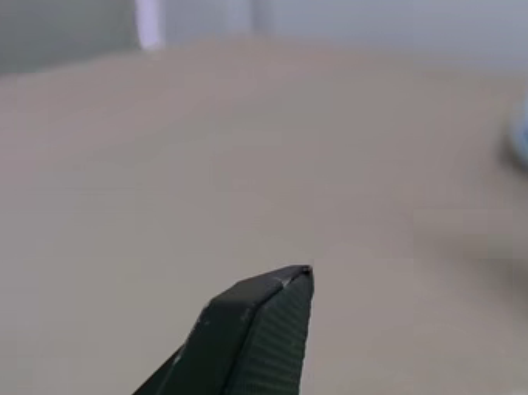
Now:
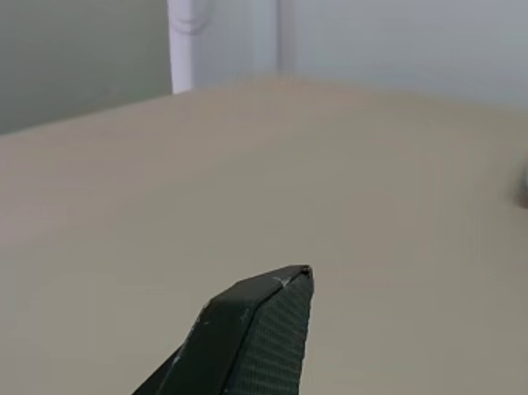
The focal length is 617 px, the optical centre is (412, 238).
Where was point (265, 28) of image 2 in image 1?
out of view
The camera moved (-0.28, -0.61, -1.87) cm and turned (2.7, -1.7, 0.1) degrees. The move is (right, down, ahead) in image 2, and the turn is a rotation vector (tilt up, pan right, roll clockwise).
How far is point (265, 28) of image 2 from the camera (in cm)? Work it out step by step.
In image 1: out of view, so can't triangulate
Depth ≈ 100.4 cm
